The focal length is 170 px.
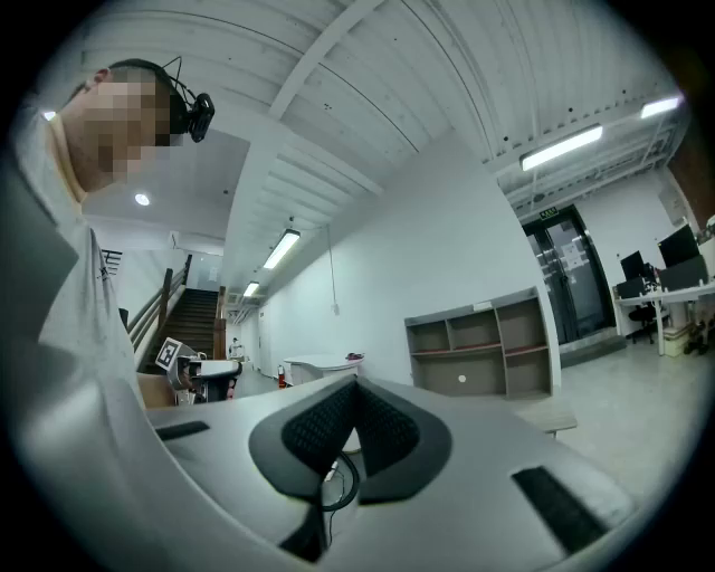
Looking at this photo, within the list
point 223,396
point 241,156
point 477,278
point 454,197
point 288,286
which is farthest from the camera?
point 288,286

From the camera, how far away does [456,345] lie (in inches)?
40.00

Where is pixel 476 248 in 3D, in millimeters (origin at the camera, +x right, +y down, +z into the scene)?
(810, -241, 1003)

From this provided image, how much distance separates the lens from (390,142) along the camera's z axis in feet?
4.34

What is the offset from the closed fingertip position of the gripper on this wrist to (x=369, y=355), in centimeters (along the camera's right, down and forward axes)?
(11.5, 65.4, 146.2)

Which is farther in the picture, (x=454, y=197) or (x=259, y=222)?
(x=259, y=222)

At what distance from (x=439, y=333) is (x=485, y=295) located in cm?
41.1

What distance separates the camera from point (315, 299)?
2397 mm

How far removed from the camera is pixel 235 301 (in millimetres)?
4467

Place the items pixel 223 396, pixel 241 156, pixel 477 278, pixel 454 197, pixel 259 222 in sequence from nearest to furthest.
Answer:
pixel 223 396 → pixel 477 278 → pixel 454 197 → pixel 241 156 → pixel 259 222

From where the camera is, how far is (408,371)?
1.25 metres

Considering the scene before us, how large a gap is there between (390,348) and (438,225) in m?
1.11

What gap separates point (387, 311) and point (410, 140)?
167.1 centimetres

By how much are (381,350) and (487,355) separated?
2.872ft

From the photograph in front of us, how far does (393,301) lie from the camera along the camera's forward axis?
4.787 feet

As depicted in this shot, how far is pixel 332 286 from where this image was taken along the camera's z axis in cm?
214.2

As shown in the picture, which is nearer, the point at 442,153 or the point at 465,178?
the point at 465,178

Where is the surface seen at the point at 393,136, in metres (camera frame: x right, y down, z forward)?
(0.335, -1.384, 1.271)

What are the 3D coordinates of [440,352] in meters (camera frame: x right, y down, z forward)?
(0.530, 0.443, 0.975)

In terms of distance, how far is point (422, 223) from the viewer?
132.8cm

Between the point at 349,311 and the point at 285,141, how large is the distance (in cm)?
171.3

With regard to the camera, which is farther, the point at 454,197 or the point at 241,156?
the point at 241,156

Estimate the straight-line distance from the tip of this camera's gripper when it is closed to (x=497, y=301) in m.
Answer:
1.15

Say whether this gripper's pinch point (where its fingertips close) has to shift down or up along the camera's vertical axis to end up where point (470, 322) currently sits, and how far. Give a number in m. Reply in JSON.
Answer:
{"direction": "down", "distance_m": 0.203}

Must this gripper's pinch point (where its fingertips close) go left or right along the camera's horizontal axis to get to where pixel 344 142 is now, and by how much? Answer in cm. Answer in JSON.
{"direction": "left", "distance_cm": 11.9}

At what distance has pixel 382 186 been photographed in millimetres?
1693

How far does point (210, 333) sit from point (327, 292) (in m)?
4.02
